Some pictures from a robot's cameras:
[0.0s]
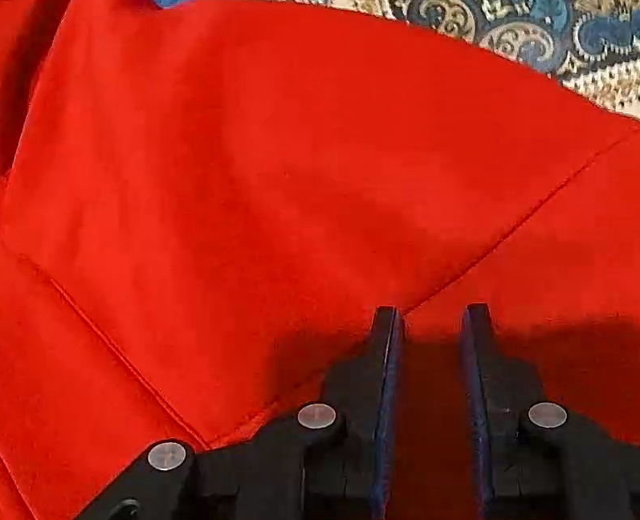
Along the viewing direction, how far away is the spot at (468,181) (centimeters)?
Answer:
11.8 centimetres
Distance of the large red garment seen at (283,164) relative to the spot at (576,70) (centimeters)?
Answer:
9.9 centimetres
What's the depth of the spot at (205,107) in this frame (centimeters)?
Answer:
14.5 centimetres
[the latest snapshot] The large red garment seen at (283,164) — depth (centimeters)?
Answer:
13.3 centimetres
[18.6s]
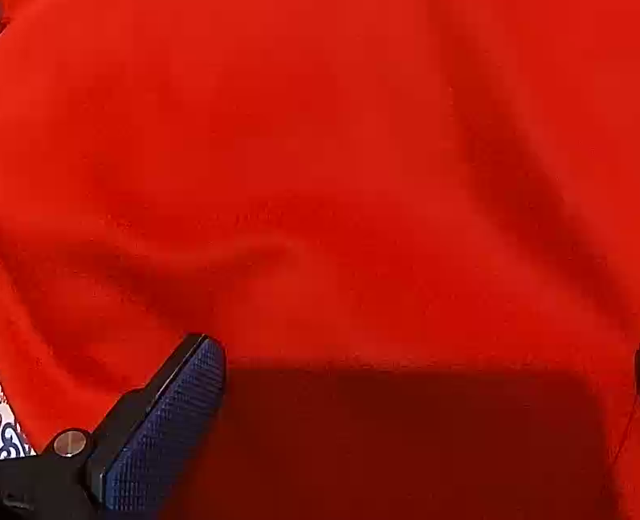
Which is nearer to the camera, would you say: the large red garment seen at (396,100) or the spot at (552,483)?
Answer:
The spot at (552,483)
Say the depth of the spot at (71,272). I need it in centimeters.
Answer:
13.1 centimetres
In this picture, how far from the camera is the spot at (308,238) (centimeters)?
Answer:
12.0 centimetres
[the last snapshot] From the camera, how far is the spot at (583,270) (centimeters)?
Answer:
10.3 centimetres
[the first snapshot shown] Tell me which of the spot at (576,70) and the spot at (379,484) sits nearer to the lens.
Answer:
The spot at (379,484)
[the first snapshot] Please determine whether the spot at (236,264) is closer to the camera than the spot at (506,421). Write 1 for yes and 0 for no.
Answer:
0
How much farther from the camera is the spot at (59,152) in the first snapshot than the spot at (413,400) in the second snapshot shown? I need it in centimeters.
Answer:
6.4 centimetres
